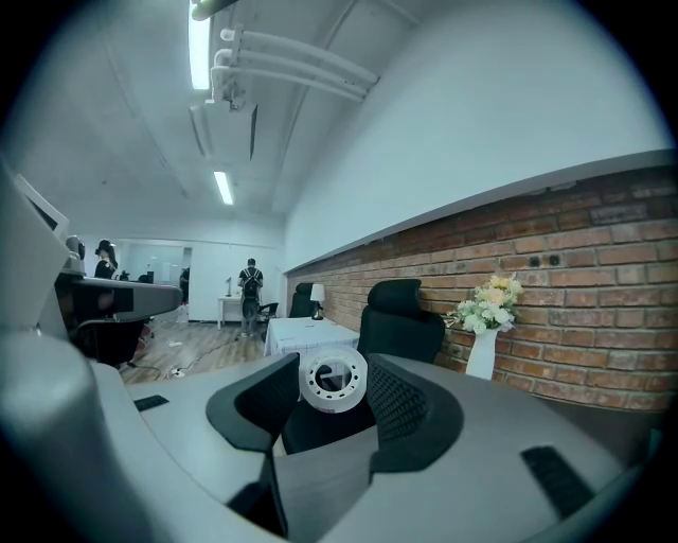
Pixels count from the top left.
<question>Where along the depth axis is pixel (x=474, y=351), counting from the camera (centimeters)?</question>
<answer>40.6</answer>
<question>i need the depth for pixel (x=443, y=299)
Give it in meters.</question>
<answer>0.639</answer>
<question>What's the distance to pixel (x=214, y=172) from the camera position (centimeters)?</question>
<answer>189.2</answer>
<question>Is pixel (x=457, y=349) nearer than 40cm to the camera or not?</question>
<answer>no</answer>
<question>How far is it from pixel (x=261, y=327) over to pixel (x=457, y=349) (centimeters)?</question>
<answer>370.6</answer>
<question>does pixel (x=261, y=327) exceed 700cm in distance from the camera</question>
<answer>no</answer>
